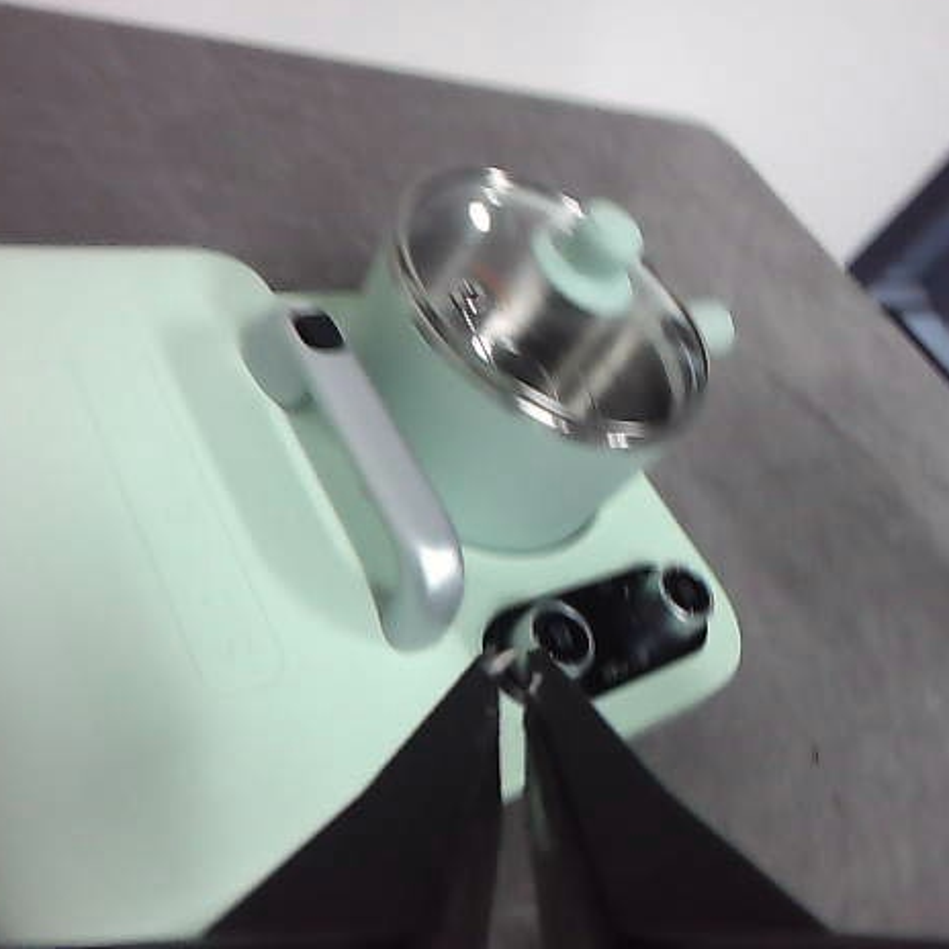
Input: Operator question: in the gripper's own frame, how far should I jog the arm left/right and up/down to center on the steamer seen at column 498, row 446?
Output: left: 0.007 meters / down: 0.051 meters
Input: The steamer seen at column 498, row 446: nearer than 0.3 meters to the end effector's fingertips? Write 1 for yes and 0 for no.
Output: 1
